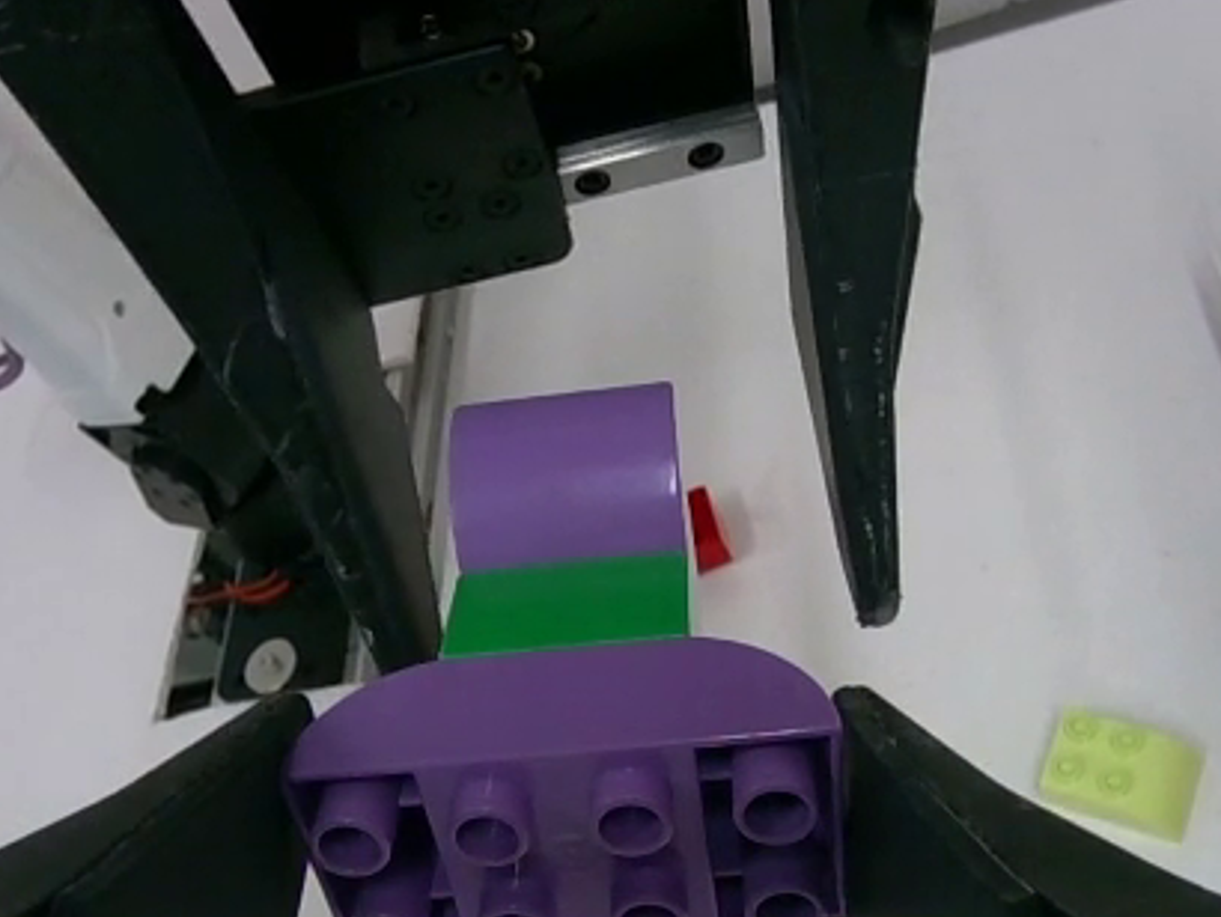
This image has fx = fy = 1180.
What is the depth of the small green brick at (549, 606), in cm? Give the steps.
Actual size ≈ 3.1 cm
Edges: (450, 616), (690, 593)
Apparent size = √((690 - 450)² + (616 - 593)²) = 241 px
Distance = focal length × actual size / apparent size = 1180 × 3.1 / 241 = 15.2 cm
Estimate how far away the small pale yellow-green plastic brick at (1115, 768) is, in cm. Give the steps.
Actual size ≈ 5.0 cm
Edges: (1048, 748), (1193, 793)
Apparent size = √((1193 - 1048)² + (793 - 748)²) = 152 px
Distance = focal length × actual size / apparent size = 1180 × 5.0 / 152 = 38.8 cm
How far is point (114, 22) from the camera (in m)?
0.13
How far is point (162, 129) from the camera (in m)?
0.14
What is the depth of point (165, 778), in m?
0.11
